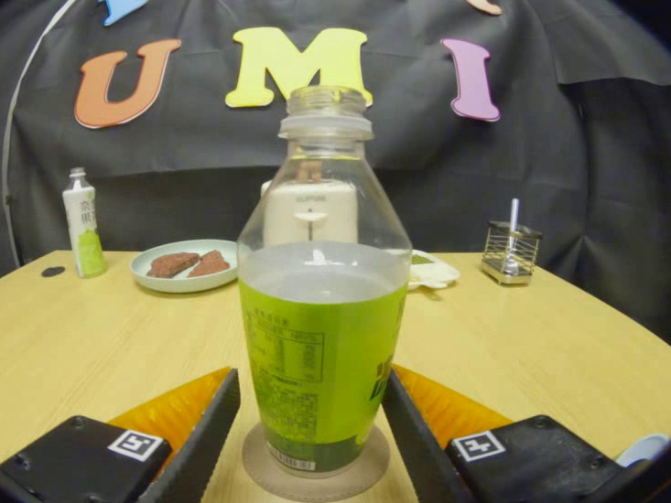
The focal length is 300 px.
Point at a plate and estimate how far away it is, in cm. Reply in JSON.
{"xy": [178, 285], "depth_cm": 35.8}
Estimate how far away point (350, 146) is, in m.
0.097
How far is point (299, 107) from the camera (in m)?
0.095
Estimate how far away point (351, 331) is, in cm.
9.1
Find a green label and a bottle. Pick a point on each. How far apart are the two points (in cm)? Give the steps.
Green label: pixel (320, 345), depth ~ 9.1 cm
Bottle: pixel (325, 247), depth ~ 9.0 cm
Gap in the image plane ~ 3.6 cm
Depth gap = 9.1 - 9.0 = 0.1 cm
Distance = sqrt(gap in the image plane**2 + depth gap**2) = sqrt(3.6**2 + 0.1**2) = 3.6 cm
